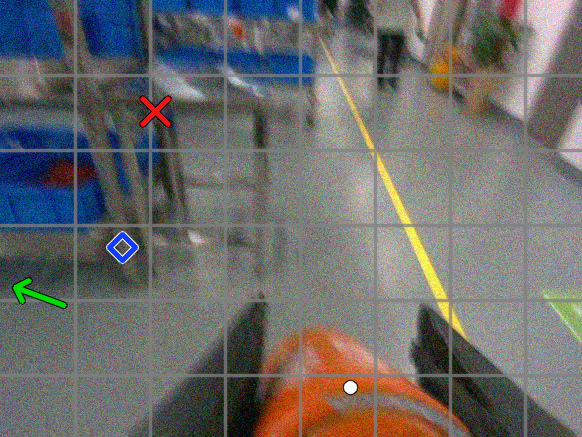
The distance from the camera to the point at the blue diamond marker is 143 centimeters.
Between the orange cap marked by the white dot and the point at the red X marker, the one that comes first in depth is the orange cap marked by the white dot.
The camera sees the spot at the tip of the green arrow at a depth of 151 centimeters.
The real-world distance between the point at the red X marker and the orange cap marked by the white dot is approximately 165 centimeters.
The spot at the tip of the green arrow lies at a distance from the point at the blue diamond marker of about 52 centimeters.
